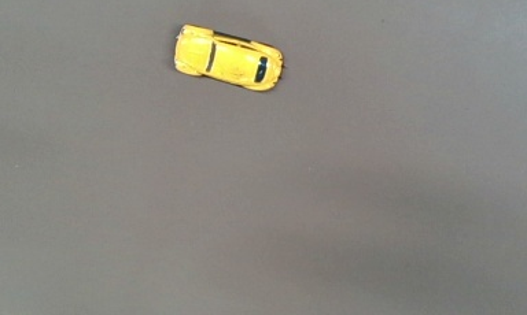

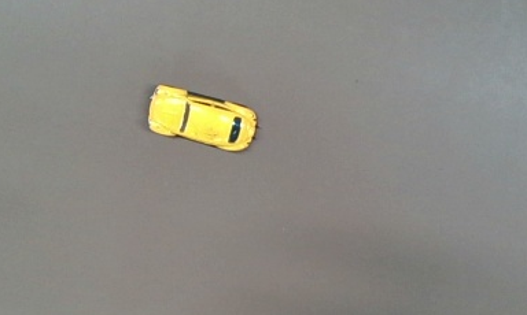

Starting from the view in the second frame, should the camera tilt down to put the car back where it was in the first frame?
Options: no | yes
yes
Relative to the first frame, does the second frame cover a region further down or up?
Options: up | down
up
